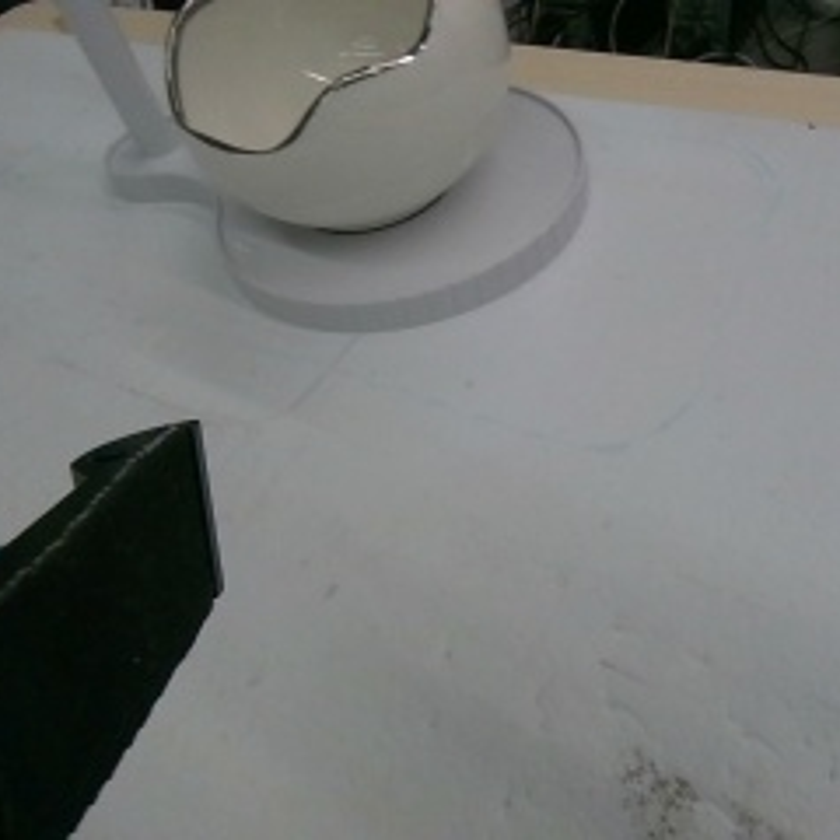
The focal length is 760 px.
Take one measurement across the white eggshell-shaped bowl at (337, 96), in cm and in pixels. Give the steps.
Actual size ≈ 12.5 cm
Edge pixels: (176, 115), (498, 115)
Size in the image = 498 - 176 = 322 px
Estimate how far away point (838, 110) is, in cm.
35.9
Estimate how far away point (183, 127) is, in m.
0.28
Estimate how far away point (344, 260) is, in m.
0.31
